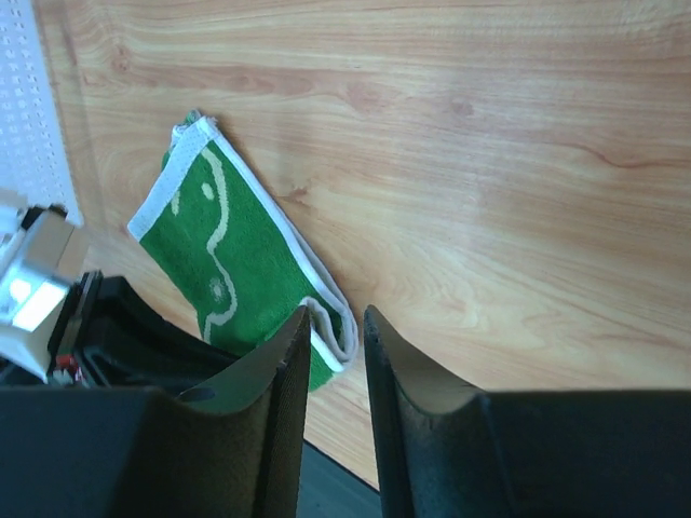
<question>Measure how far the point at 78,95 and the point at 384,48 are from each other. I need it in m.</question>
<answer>about 0.338 m</answer>
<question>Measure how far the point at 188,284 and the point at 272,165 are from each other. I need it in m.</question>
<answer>about 0.147 m</answer>
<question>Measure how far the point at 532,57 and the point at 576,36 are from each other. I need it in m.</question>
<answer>about 0.014 m</answer>
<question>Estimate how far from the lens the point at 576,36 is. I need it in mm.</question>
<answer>about 137 mm</answer>
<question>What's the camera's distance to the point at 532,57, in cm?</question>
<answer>about 14.7 cm</answer>
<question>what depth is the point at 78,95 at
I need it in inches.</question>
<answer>about 15.1 in</answer>
